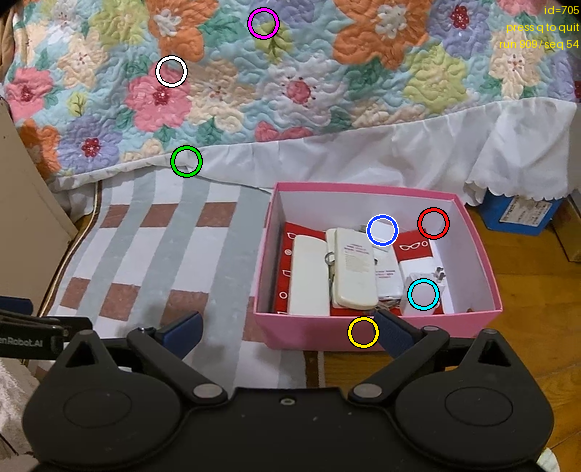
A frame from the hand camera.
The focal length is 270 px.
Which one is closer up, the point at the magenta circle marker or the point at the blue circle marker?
The point at the magenta circle marker.

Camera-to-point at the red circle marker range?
40.8 centimeters.

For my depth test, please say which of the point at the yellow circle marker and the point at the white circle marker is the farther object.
The point at the white circle marker.

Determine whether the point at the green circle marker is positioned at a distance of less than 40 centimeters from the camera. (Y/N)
N.

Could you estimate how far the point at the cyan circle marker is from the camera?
31.4 centimeters.

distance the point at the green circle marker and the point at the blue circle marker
40.9 centimeters.

